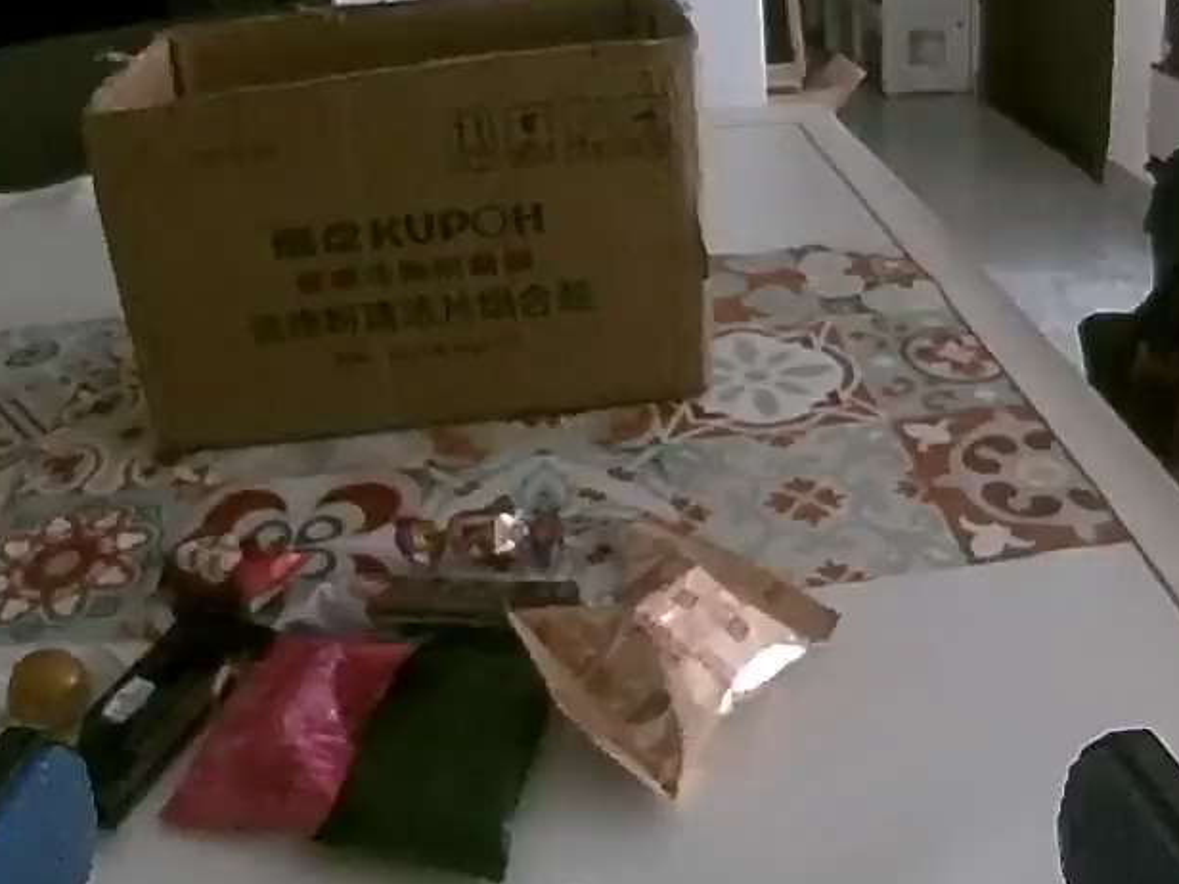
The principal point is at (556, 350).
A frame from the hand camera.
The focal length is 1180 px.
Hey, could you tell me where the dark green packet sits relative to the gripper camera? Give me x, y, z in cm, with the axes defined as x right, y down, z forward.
-3.4, 9.7, 29.6
